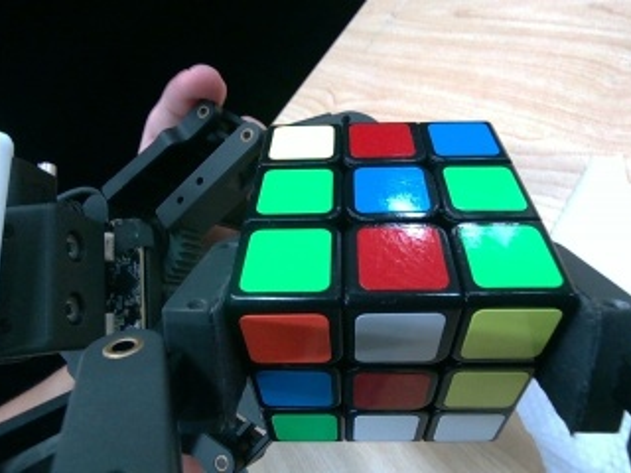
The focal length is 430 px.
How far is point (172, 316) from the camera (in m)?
0.07
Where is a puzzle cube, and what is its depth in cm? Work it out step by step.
Location: (395, 267)
Edges: (231, 281), (568, 281)
Span in the image = 568 − 231 = 337 px
Physical span ≈ 5.6 cm
Distance = focal length × physical span ÷ span in the image = 430 × 5.6 ÷ 337 = 7.1 cm
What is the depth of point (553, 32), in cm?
27.0
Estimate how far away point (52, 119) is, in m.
0.83
